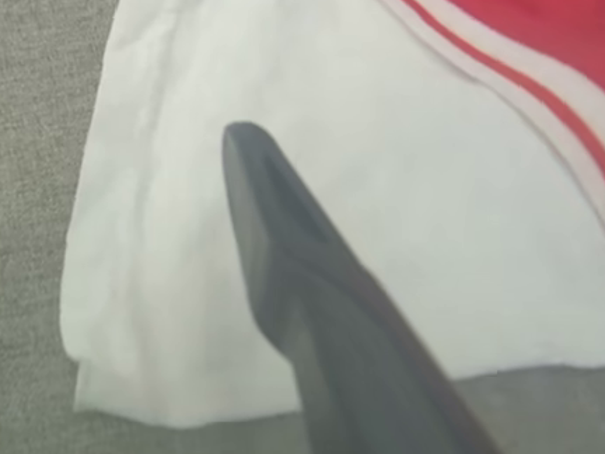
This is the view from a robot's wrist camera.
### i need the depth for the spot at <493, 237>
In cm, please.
About 16.6 cm.

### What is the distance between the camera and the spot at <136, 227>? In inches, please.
Roughly 6.0 in.

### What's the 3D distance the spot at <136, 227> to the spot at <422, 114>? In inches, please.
Roughly 2.9 in in a straight line.

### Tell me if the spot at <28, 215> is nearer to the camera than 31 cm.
yes

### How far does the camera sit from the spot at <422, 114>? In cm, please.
Around 17.4 cm.

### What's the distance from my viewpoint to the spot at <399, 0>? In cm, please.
It's 18.6 cm away.

